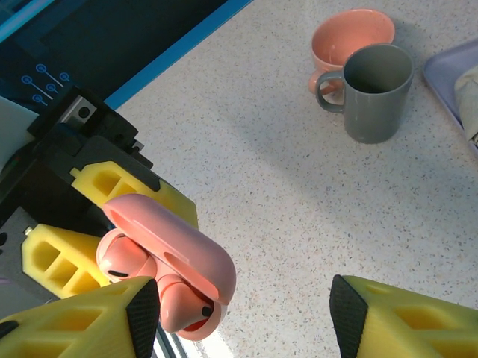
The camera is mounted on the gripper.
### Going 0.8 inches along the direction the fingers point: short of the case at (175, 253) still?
no

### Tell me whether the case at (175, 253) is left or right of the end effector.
left

